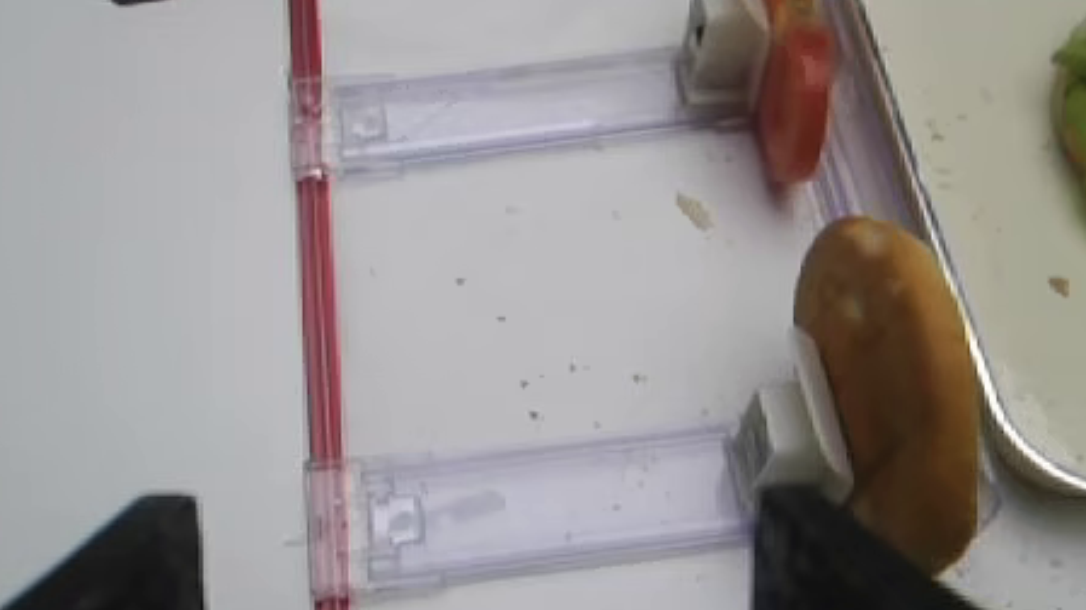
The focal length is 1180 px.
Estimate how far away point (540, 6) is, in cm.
42.4
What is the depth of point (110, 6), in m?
0.44
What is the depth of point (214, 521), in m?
0.34
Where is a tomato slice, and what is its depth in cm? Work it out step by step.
Location: (801, 59)
Endpoints: (788, 183), (799, 24)
Size in pixels = sqrt((799 - 788)**2 + (183 - 24)**2) = 159 px
Physical size ~ 4.6 cm
Distance from the camera = focal length * physical size / size in pixels = 1180 * 4.6 / 159 = 34.1 cm
